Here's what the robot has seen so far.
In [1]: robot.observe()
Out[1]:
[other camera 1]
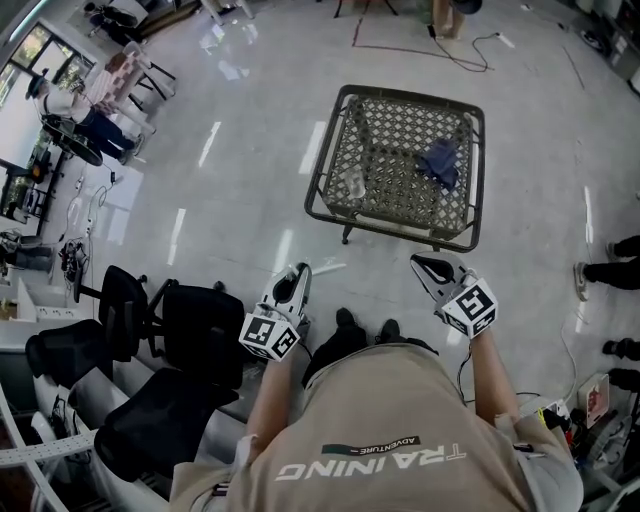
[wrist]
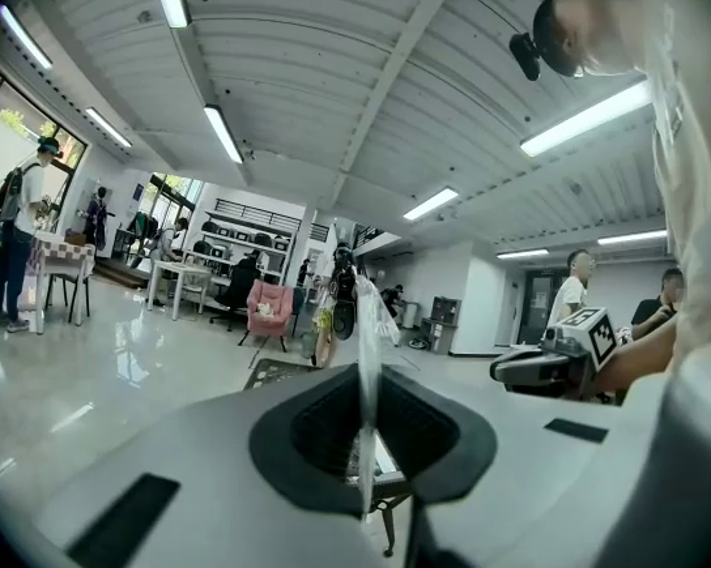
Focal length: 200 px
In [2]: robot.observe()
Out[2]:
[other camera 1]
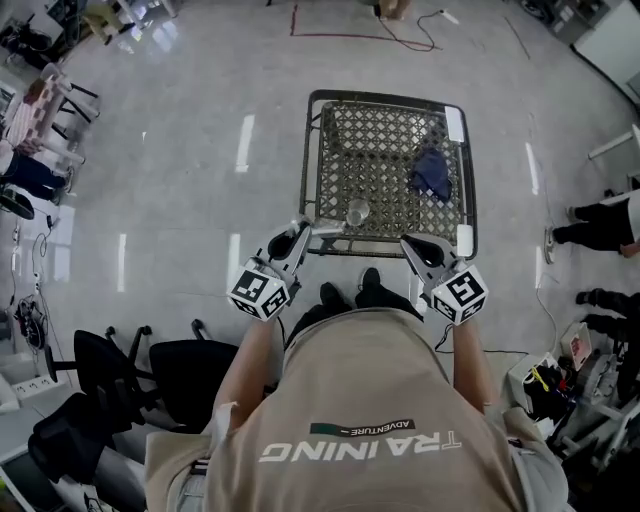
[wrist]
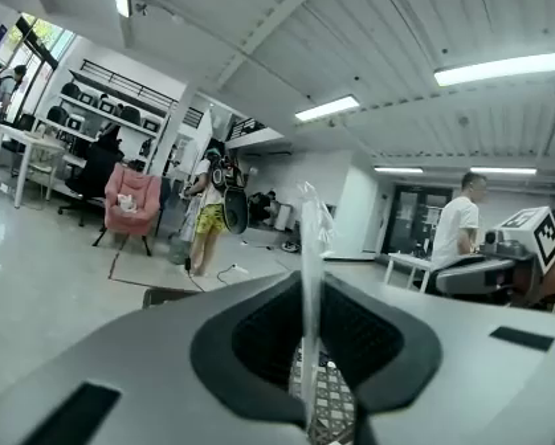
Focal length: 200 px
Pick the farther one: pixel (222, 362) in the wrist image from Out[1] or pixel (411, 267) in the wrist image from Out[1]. Pixel (411, 267) in the wrist image from Out[1].
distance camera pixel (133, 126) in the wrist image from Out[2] 259 centimeters.
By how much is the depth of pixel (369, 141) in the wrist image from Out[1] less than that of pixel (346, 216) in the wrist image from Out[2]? 264 centimeters.
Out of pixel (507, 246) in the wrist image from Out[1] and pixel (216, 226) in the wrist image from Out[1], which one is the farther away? Pixel (507, 246) in the wrist image from Out[1].
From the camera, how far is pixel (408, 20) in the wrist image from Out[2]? 94 centimeters.
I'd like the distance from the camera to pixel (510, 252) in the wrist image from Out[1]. 340 centimeters.
